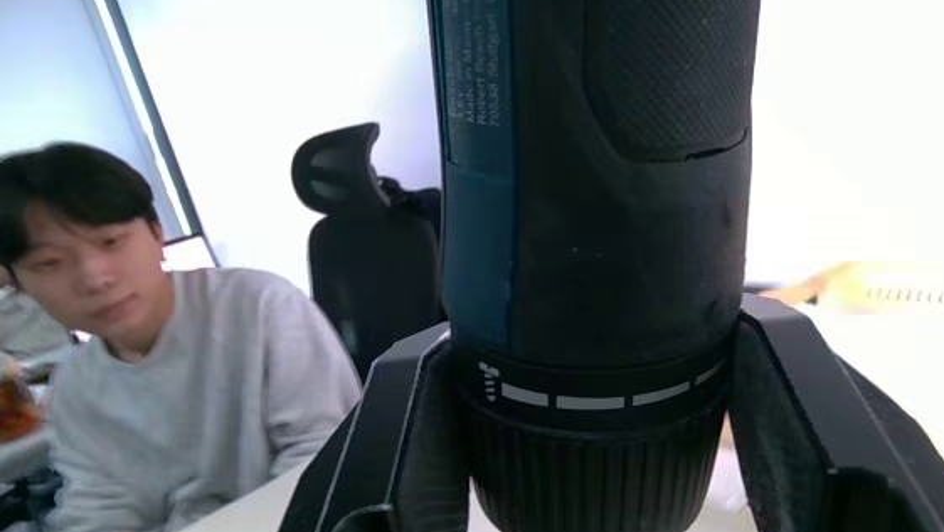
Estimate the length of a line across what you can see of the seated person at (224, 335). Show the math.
True span ≈ 36.0 cm
Edges: (59, 365), (325, 318)
Span in pixels = √((325 - 59)² + (365 - 318)²) = 270 px
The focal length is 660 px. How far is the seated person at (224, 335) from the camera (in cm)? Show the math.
Distance = focal length × true span / span in pixels = 660 × 36.0 / 270 = 88.0 cm
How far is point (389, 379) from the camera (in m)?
0.077
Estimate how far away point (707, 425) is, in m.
0.083
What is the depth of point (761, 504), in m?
0.076
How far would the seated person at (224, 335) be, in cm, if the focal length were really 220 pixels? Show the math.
Distance = focal length × true span / span in pixels = 220 × 36.0 / 270 = 29.3 cm
